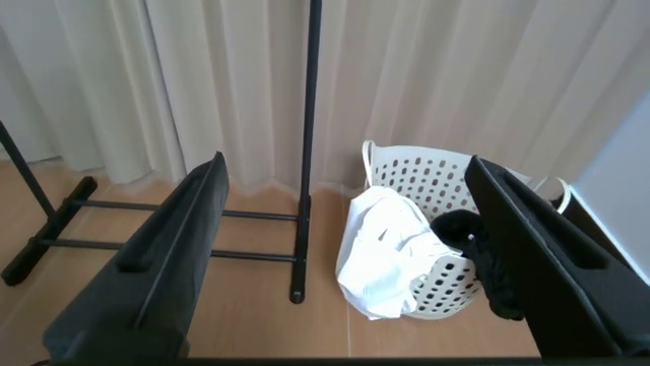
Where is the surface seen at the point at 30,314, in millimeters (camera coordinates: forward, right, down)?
(812, -727, 325)

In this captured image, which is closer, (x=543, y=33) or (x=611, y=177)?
(x=543, y=33)

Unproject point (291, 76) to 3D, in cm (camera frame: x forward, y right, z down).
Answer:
(97.2, -9.2, -31.4)

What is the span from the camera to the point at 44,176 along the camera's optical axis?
3.857 feet

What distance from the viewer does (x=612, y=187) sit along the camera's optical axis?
108.1cm

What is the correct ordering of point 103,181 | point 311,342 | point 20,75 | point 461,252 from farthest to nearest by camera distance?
point 103,181
point 20,75
point 311,342
point 461,252

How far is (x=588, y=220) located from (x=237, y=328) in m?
1.225

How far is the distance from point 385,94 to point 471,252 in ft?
1.837

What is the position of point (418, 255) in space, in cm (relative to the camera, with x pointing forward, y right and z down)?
(62.5, 18.1, 13.6)

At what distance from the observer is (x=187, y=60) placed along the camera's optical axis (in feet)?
3.058

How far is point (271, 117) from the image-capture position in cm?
111.1

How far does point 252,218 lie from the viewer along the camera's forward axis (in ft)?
3.688

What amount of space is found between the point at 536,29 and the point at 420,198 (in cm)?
56.2

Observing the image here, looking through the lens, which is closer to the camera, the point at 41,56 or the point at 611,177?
the point at 41,56

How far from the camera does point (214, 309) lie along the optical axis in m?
0.872

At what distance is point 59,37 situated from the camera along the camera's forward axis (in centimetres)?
89.1

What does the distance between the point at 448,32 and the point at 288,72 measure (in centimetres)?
45.3

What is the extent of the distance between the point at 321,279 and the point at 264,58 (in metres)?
0.670

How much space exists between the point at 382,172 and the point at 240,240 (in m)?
0.494

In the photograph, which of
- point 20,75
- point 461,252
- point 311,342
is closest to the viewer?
point 461,252

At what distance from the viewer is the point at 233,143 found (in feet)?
3.691

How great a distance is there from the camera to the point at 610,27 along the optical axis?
2.876 ft
